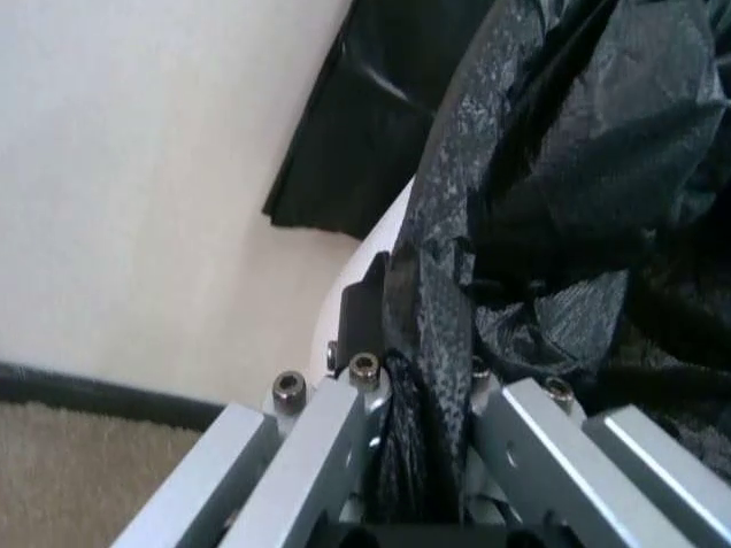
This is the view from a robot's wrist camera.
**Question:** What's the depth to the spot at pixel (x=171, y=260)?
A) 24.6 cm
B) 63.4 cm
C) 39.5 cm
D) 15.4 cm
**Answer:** C

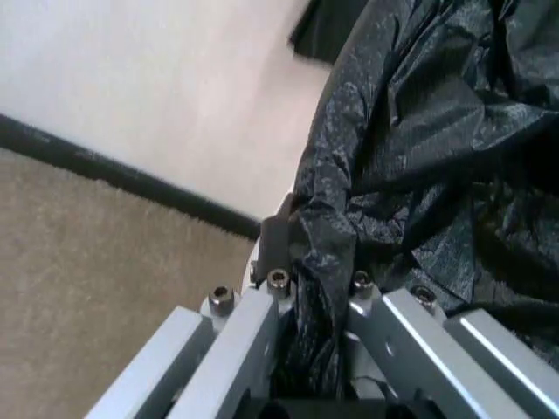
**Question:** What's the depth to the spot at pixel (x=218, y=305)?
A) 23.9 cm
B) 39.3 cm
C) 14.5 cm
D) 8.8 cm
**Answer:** D

